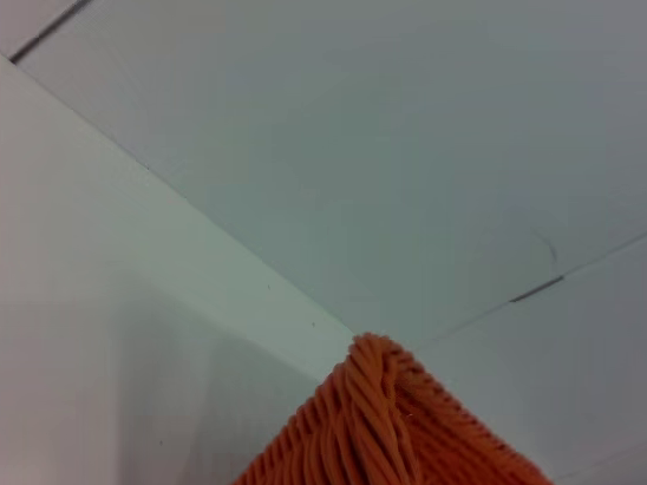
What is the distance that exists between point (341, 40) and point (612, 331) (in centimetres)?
37.4

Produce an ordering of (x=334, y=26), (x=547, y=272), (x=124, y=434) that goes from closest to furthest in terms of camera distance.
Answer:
(x=124, y=434) → (x=334, y=26) → (x=547, y=272)

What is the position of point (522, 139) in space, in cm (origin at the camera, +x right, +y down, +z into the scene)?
(12.5, -6.5, 46.2)

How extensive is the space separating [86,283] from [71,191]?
0.055m

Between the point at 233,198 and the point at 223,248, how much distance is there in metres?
0.034

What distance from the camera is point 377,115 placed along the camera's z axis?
0.432 metres

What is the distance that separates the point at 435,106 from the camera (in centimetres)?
43.4

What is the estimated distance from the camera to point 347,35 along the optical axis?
1.287 ft

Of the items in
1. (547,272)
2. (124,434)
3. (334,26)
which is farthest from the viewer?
(547,272)

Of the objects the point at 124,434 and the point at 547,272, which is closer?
the point at 124,434

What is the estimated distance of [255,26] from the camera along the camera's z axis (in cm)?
38.0

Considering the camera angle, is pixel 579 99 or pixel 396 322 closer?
pixel 579 99

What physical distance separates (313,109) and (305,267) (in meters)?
0.137

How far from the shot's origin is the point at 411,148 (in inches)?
17.84

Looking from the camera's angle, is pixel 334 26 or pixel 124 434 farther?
pixel 334 26

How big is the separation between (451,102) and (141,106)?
0.181 metres

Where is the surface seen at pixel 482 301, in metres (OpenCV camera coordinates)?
(0.125, 0.047, 0.572)

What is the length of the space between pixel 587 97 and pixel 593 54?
1.16 inches

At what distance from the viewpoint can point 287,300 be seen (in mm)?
519

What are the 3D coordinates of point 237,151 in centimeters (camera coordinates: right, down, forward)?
(-5.2, -5.5, 43.5)

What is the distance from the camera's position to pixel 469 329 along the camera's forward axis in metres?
0.597

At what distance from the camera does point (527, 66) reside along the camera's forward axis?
42.4cm

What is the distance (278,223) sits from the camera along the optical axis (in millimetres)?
483
